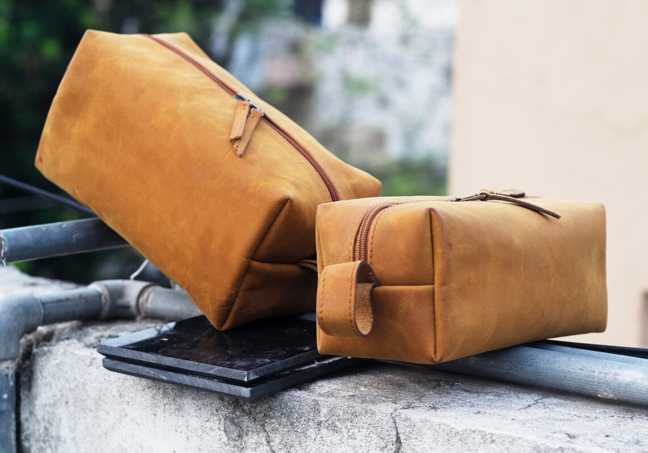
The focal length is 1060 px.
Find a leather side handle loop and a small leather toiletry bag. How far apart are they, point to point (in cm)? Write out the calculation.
Leather side handle loop: at (346, 299), depth ≈ 66.1 cm
Small leather toiletry bag: at (194, 172), depth ≈ 81.0 cm
Difference in the image plane ≈ 14.2 cm
Depth difference = 81.0 - 66.1 = 14.9 cm
Straight-line distance = sqrt(difference in the image plane^2 + depth difference^2) = sqrt(14.2^2 + 14.9^2) = 20.6 cm
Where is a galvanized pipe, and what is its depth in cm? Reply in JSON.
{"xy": [166, 303], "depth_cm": 95.3}
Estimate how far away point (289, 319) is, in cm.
87.5
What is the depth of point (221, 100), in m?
0.852
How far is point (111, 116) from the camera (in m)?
0.864
